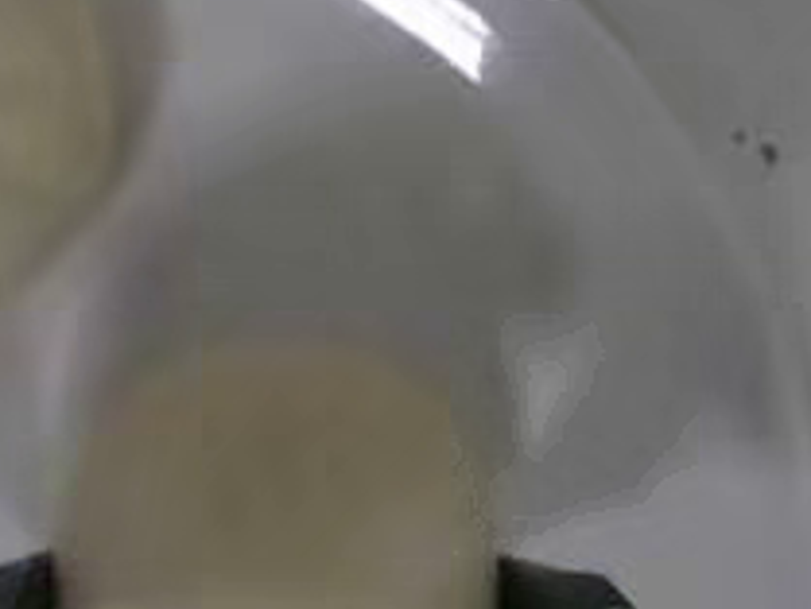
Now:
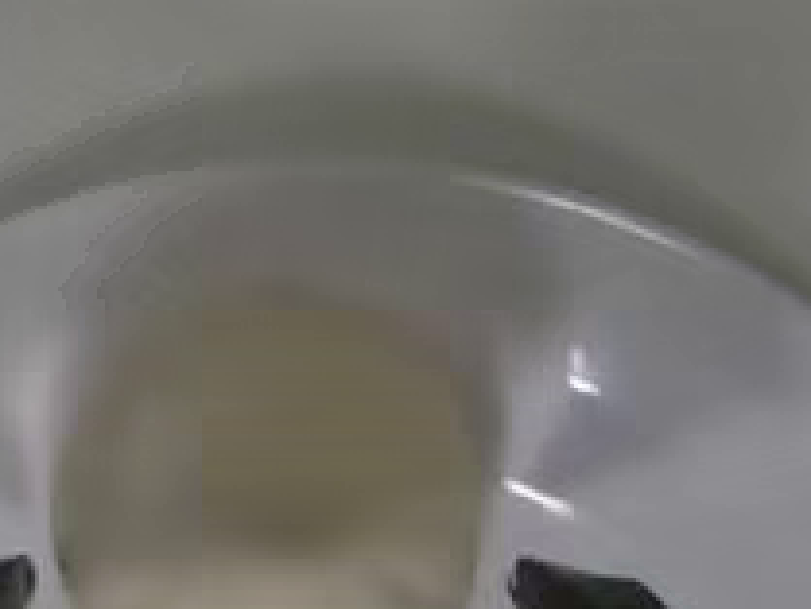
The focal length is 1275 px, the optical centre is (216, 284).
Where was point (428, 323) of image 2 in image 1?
out of view
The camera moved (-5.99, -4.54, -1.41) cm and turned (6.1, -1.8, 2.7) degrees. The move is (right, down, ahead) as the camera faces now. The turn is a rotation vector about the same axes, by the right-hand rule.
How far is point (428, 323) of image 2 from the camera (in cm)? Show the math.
Same point in image 1: out of view, so can't triangulate
Depth ~ 24.4 cm
